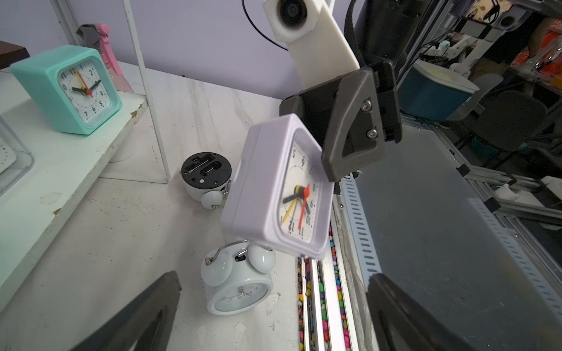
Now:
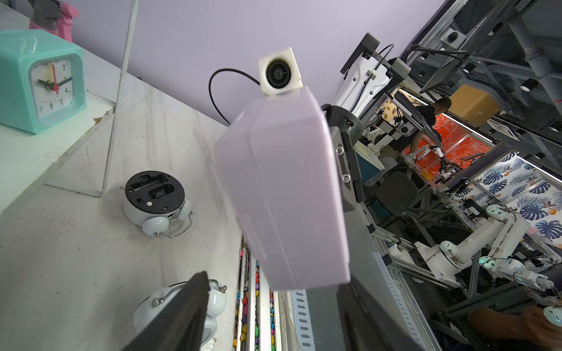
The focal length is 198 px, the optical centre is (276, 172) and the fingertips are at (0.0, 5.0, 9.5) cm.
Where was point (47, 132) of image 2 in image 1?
[97, 131]
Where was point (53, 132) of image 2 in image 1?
[101, 131]
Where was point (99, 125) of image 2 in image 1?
[137, 117]
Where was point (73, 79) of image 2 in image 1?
[102, 81]
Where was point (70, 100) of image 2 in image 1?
[108, 101]
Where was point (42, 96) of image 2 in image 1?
[82, 102]
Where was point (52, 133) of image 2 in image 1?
[100, 132]
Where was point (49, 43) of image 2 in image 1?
[71, 53]
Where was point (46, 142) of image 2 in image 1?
[96, 140]
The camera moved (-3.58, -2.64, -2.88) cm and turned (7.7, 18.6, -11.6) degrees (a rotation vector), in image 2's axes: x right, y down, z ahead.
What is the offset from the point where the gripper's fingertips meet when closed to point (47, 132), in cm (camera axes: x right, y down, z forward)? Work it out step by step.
Match in image 1: (97, 131)
Lens distortion: small
Without the rotation = (97, 131) rotated by (-7.7, -18.6, 11.6) degrees = (-44, 87)
Disparity in x = -44 - 47 = -91 px
Pixels from centre = -44 - 276 = -320 px
Depth = (focal length * move right - pixels from centre * move ahead) / disparity = (198 * (-3.58) - (-320) * (-2.88)) / (-91) = (-708.84 - 921.6) / (-91) = -1630.44 / (-91) = 17.9 cm
Right of the camera ~ -20.8 cm
Down from the camera ~ -3.5 cm
Offset = (right, down, depth) - fingertips = (-20.8, -3.5, 17.9) - (0.0, 5.0, 9.5) = (-20.8, -8.5, 8.4) cm
Between the fingers? no
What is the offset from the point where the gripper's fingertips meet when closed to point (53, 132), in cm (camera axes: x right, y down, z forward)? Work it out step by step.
Match in image 1: (101, 131)
Lens distortion: small
Without the rotation = (101, 131) rotated by (-7.7, -18.6, 11.6) degrees = (-36, 89)
Disparity in x = -36 - 53 = -89 px
Pixels from centre = -36 - 276 = -312 px
Depth = (focal length * move right - pixels from centre * move ahead) / disparity = (198 * (-3.58) - (-312) * (-2.88)) / (-89) = (-708.84 - 898.56) / (-89) = -1607.4 / (-89) = 18.1 cm
Right of the camera ~ -20.5 cm
Down from the camera ~ -3.4 cm
Offset = (right, down, depth) - fingertips = (-20.5, -3.4, 18.1) - (0.0, 5.0, 9.5) = (-20.5, -8.4, 8.6) cm
Between the fingers? no
